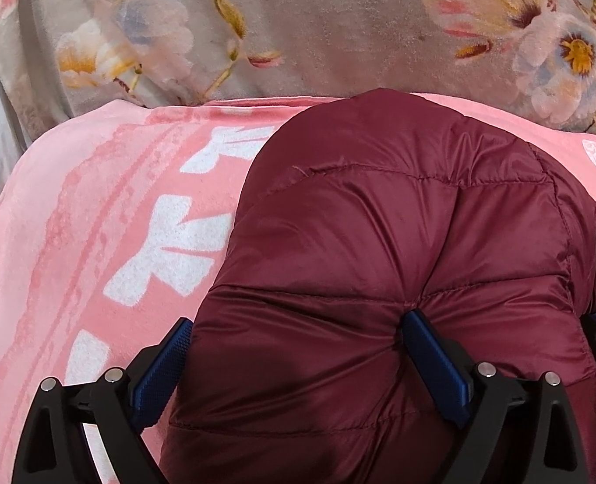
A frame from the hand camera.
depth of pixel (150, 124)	311 millimetres
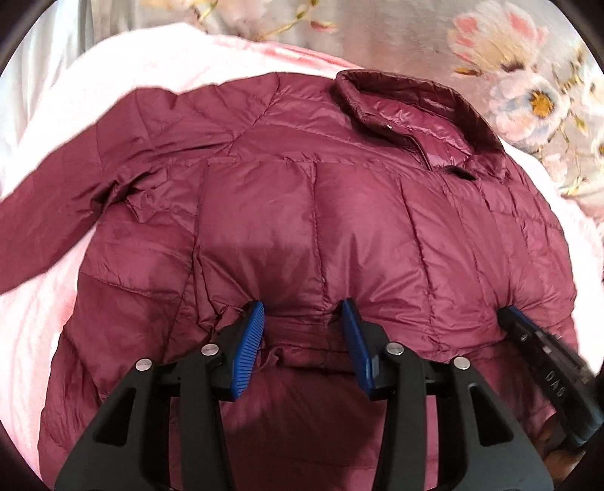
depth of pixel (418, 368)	60 millimetres
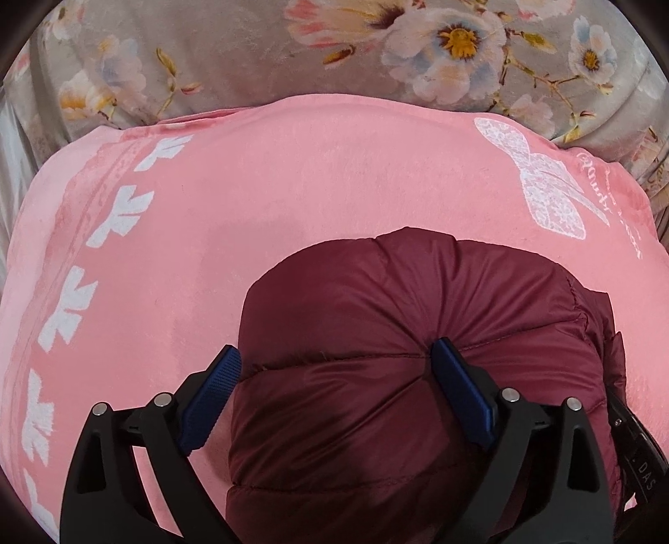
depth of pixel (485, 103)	338 millimetres
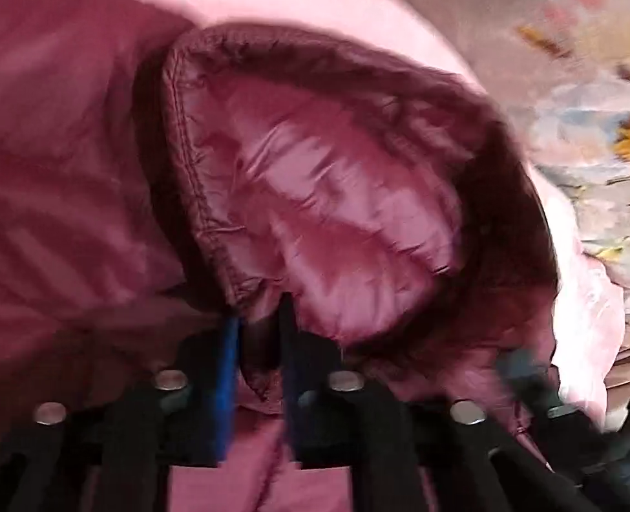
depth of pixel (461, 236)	217 millimetres
